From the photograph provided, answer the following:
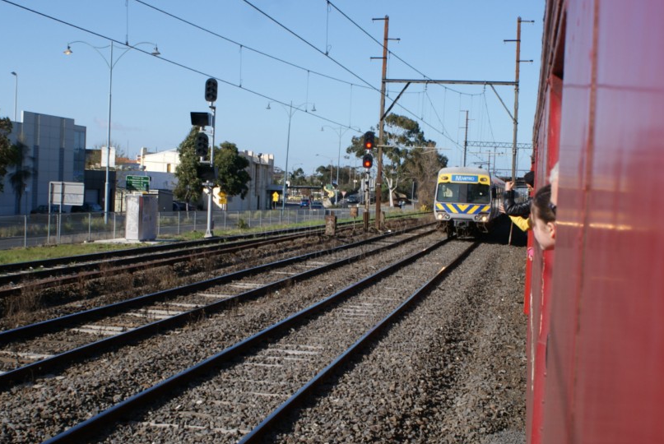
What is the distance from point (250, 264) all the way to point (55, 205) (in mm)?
38033

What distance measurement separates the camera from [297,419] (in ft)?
24.6

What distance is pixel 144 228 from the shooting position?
29770mm

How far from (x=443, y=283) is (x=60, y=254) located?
1188cm

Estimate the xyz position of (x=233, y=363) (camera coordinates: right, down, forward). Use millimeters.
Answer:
(-1249, 1786, 9795)

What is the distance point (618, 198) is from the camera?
131 cm

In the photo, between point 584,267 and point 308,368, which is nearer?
point 584,267

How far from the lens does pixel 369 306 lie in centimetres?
1487

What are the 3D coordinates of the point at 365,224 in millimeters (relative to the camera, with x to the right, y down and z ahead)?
(1597, 141, 36904)

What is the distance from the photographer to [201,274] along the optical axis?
770 inches

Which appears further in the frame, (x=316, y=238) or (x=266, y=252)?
(x=316, y=238)

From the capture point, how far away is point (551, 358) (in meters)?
2.26

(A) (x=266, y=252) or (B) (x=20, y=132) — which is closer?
(A) (x=266, y=252)

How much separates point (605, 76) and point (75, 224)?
1240 inches

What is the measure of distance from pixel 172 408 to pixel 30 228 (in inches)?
1024

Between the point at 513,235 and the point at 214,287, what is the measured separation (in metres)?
25.3

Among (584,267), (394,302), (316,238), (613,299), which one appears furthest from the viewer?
(316,238)

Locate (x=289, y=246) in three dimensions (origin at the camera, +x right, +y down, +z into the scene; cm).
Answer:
(-157, 89, 2850)

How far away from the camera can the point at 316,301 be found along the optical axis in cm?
1516

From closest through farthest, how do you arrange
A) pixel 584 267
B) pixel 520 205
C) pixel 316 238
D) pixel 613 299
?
pixel 613 299
pixel 584 267
pixel 520 205
pixel 316 238

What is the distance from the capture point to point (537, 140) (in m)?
10.7

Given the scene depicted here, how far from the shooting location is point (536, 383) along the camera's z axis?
352 centimetres

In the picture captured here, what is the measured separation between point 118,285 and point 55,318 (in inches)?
162
